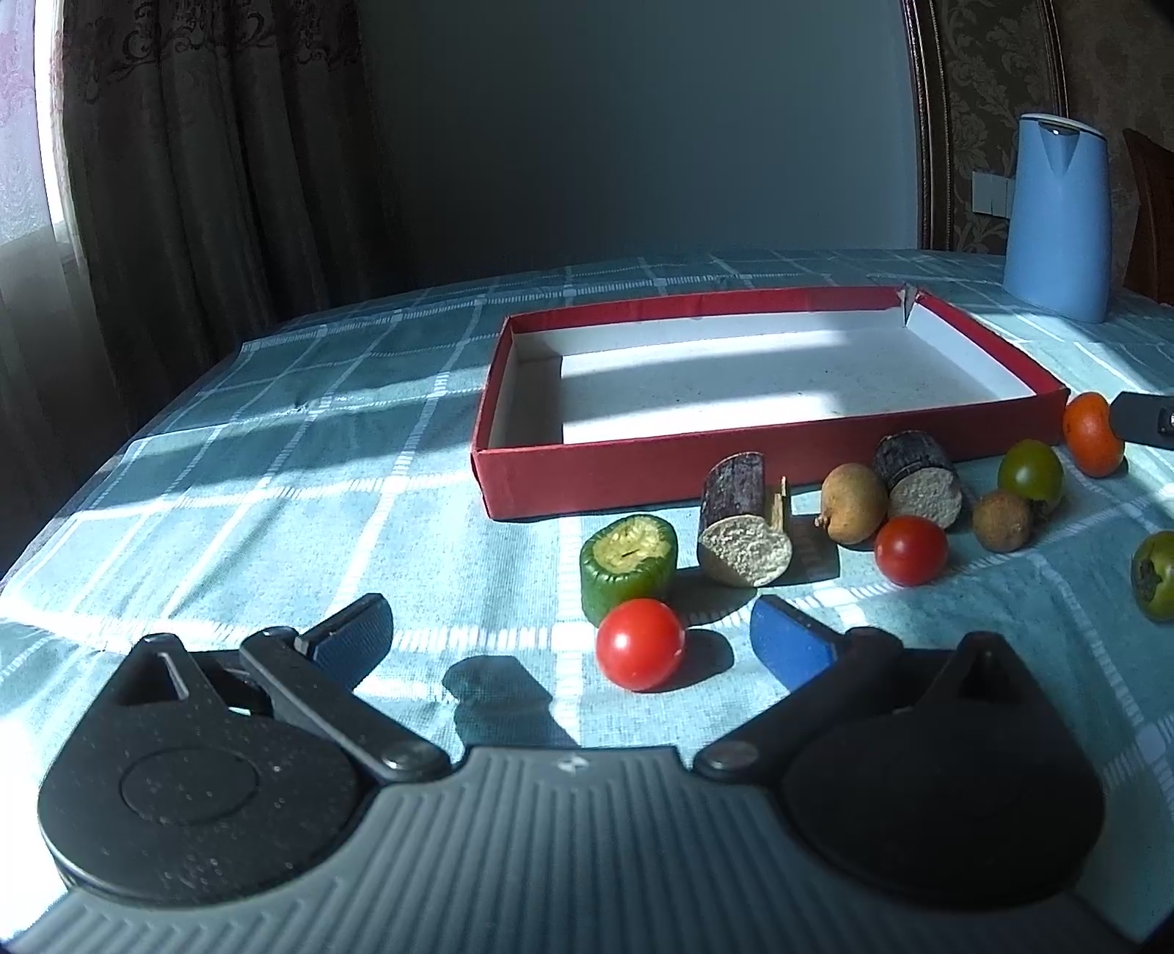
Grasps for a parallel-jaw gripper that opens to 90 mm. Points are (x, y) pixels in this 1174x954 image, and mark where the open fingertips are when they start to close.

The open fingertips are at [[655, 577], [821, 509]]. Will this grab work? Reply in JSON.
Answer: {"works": false, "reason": "blocked"}

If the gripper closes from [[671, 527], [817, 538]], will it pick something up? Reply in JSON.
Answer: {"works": true}

